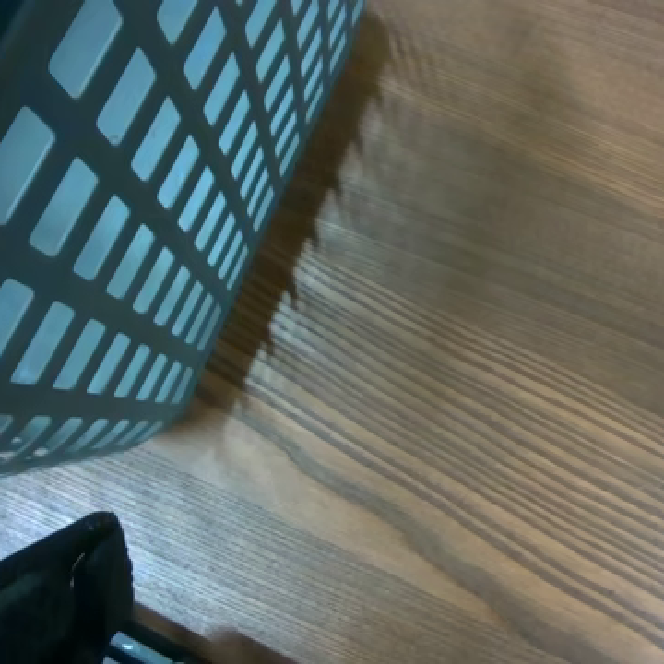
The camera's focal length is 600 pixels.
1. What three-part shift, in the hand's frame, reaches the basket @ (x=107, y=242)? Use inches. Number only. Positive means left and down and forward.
(+3.9, -0.6, +4.4)
